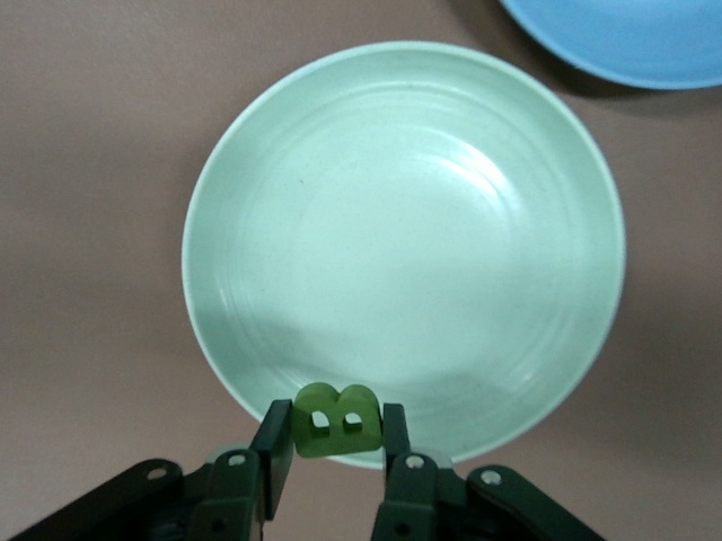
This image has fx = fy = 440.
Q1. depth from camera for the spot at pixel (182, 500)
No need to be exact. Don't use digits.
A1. eleven centimetres

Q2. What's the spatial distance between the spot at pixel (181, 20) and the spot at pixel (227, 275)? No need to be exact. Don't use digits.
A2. twelve centimetres

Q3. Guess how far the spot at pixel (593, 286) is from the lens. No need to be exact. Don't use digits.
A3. twenty centimetres

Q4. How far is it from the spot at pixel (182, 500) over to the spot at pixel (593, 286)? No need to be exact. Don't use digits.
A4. nineteen centimetres

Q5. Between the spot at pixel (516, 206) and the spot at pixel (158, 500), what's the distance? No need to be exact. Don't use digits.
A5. eighteen centimetres

